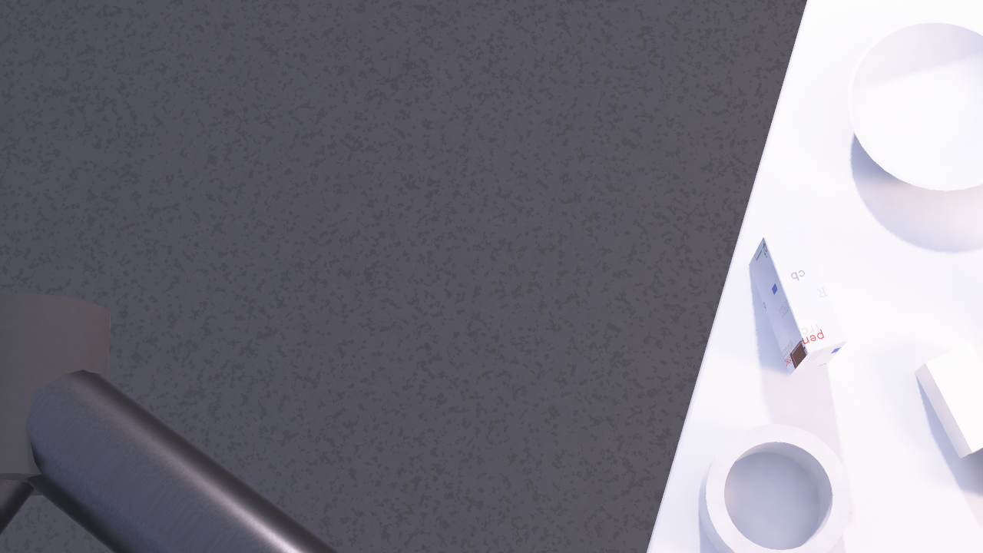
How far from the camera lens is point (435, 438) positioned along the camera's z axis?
209.3 cm

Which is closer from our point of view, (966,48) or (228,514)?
(228,514)

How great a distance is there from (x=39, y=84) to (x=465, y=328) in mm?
728

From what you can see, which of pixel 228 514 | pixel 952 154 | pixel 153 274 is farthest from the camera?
pixel 153 274

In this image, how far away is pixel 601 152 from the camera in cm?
219.8

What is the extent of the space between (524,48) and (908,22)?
1.10 metres

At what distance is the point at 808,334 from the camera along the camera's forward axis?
3.530ft

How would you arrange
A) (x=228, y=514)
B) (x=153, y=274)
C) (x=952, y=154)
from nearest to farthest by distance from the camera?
(x=228, y=514) → (x=952, y=154) → (x=153, y=274)

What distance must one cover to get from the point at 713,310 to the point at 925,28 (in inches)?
38.41

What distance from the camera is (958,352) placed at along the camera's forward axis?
1.11 meters

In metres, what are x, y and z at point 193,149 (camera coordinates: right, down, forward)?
(-0.431, -0.184, 2.212)

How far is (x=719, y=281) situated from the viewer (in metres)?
2.14

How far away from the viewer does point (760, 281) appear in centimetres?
114.5

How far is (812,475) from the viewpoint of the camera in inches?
43.99

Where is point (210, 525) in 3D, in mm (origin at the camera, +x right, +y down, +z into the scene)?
(-134, 119, 731)

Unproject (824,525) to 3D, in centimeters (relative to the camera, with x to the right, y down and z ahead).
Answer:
(23.3, 17.4, 107.0)

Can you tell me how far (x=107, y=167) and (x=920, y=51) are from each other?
4.415 ft

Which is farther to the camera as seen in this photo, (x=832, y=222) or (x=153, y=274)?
(x=153, y=274)

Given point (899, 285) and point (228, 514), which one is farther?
point (899, 285)

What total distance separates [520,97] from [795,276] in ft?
3.87

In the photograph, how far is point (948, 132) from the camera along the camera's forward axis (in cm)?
118.9

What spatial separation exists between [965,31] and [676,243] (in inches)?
39.04

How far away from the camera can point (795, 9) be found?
2.25m
